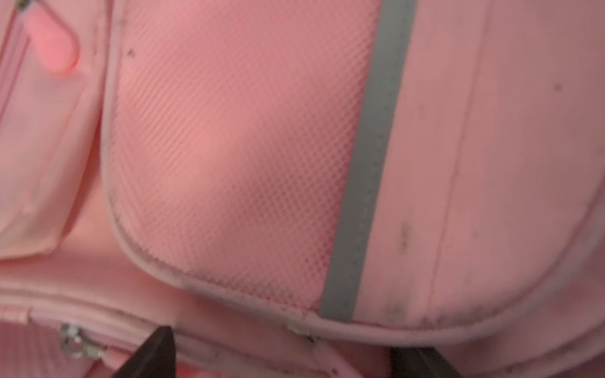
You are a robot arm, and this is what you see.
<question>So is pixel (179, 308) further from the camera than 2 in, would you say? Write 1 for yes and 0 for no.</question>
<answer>1</answer>
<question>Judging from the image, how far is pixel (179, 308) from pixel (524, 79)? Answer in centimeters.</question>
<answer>11.0</answer>
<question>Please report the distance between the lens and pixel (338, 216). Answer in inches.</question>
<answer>3.3</answer>
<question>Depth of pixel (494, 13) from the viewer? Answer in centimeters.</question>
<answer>6.9</answer>
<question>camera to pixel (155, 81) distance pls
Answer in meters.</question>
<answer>0.083</answer>
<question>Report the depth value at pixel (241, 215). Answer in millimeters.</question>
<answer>88</answer>
